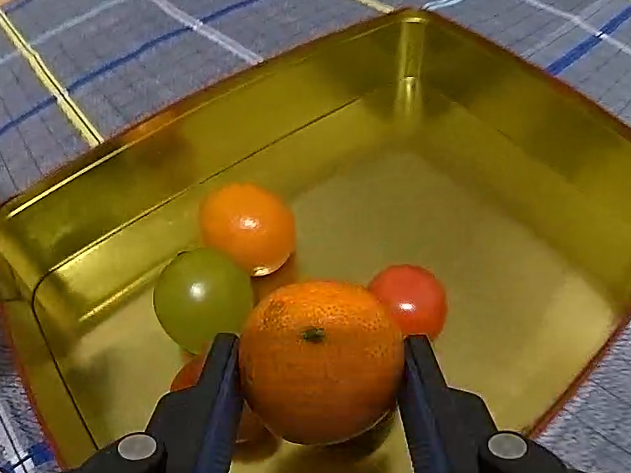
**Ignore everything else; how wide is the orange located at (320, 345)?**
1.4 inches

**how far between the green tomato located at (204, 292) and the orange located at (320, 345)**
2.9 inches

